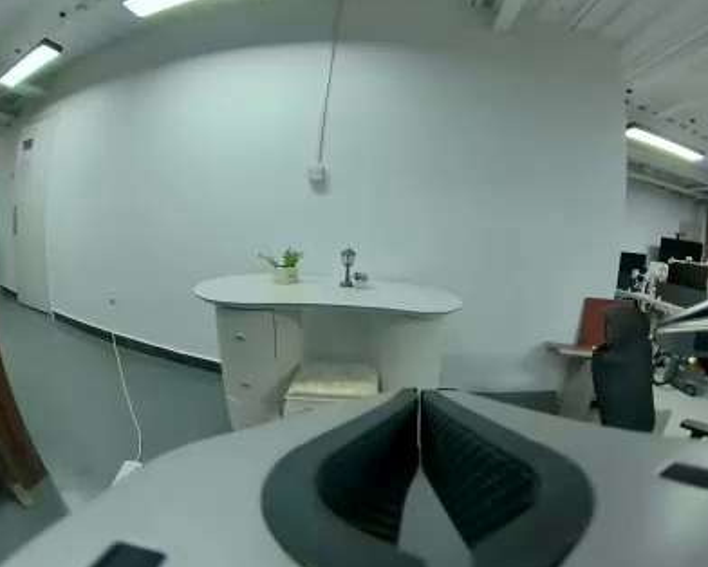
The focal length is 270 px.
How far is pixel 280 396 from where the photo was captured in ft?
4.17

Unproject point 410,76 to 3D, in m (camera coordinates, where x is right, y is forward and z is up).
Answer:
(0.285, 1.329, 1.227)

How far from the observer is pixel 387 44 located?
4.306 feet

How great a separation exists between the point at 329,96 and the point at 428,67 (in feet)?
2.06

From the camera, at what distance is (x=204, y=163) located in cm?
164.9

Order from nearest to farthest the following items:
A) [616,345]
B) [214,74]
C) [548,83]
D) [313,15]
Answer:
[616,345], [548,83], [313,15], [214,74]

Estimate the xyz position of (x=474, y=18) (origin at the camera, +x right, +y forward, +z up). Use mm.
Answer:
(678, 1167, 1710)

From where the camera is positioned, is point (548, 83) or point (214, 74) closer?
point (548, 83)

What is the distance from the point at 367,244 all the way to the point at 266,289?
0.61 metres

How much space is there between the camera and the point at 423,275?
153.2 cm

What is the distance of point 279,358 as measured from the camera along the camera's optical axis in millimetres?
1243

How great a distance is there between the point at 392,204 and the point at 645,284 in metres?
3.90

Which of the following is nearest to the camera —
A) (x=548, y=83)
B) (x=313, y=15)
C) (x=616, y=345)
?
(x=616, y=345)

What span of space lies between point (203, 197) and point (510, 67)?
213.2cm

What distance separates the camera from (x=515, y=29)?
112.5cm

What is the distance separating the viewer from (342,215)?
5.095ft

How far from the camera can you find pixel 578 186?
125.4cm

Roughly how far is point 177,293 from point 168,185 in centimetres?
74.2

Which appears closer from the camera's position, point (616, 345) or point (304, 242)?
point (616, 345)

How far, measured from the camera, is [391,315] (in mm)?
1162

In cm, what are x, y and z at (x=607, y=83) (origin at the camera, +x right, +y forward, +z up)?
(167.2, 105.4, 138.1)

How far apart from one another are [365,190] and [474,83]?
940 mm

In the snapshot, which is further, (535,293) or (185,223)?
(185,223)
